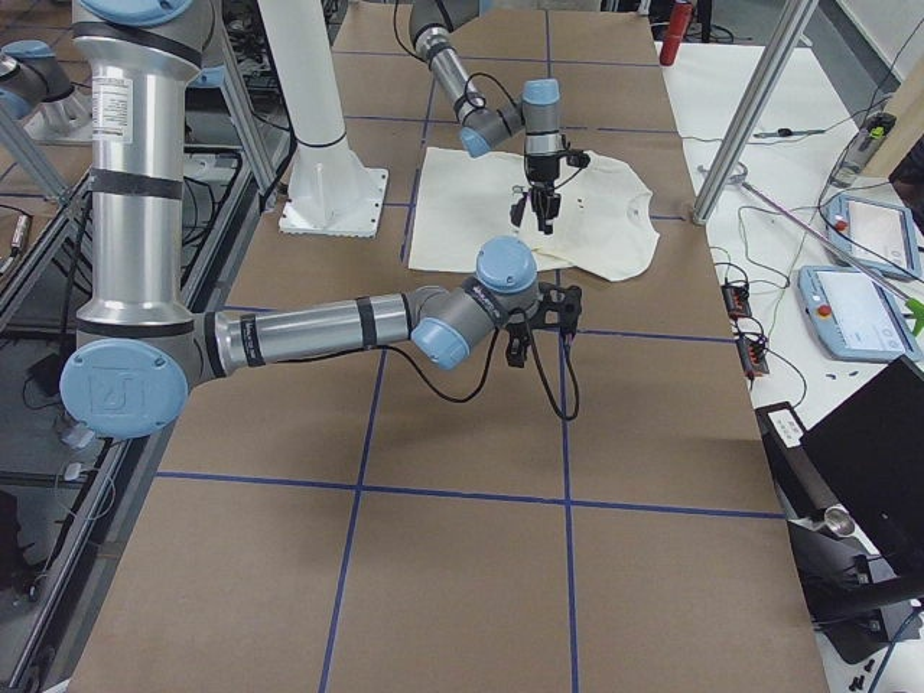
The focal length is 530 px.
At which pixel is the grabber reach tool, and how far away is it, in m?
(916, 311), 1.313 m
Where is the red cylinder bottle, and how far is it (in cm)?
(679, 23), 198.8 cm
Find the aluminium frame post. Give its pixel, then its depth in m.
(794, 25), 1.011 m
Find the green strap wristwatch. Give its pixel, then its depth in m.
(781, 132), 1.870 m
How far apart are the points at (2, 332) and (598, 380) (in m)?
1.46
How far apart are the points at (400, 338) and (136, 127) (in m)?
0.42
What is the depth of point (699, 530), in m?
0.98
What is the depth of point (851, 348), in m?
1.30
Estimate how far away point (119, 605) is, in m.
0.91
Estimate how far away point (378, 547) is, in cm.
96.2
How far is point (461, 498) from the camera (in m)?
1.01
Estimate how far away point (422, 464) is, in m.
1.05
